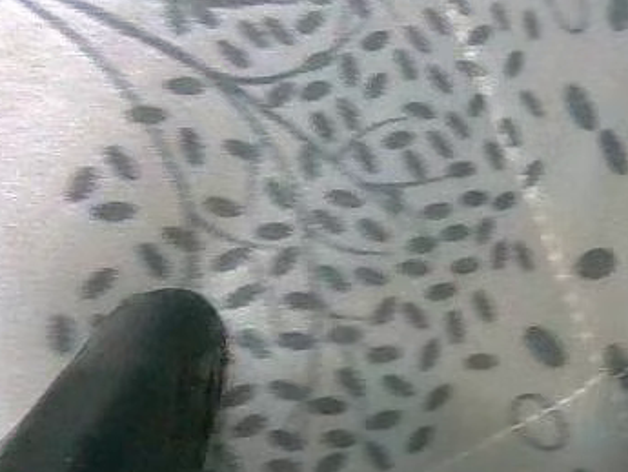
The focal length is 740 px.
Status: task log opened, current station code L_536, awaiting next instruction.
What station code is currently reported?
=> L_536
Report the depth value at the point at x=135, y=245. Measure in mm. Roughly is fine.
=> 106
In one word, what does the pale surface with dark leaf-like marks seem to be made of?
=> Fabric
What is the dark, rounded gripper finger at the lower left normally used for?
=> Grasping objects
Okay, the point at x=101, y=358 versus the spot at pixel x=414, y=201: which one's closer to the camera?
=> point at x=101, y=358
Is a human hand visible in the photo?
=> No, there is no human hand visible in the photo.
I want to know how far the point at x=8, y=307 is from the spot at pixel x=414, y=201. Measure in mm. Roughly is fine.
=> 60
